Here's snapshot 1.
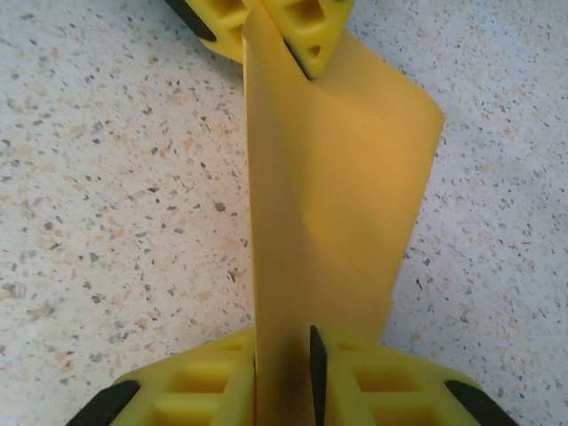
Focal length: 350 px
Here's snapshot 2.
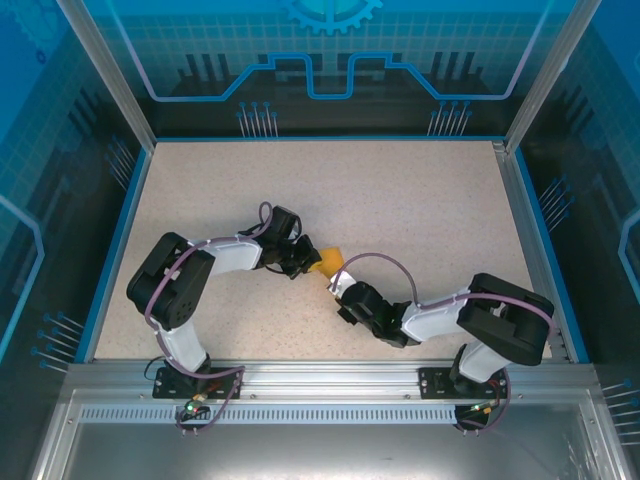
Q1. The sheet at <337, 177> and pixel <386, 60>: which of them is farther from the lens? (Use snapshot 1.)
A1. pixel <386, 60>

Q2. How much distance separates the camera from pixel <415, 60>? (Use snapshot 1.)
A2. 18.1 cm

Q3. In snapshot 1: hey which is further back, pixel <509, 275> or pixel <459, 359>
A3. pixel <509, 275>

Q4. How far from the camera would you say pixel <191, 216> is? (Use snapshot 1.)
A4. 11.7 cm

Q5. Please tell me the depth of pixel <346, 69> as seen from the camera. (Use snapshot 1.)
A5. 15.3 cm

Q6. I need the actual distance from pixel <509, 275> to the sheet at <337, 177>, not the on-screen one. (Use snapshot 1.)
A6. 8.3 cm

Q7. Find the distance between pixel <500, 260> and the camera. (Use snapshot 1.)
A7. 14.4 cm

